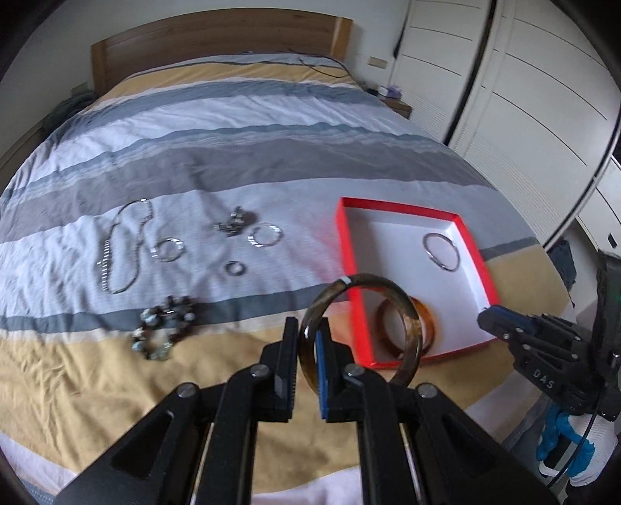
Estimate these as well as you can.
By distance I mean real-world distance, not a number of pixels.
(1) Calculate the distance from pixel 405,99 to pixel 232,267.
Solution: around 1992 millimeters
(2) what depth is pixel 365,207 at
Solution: around 308 millimeters
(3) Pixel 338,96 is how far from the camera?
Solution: around 853 millimeters
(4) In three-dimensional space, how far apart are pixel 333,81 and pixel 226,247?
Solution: around 1276 millimeters
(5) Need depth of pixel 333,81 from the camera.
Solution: around 1045 millimeters
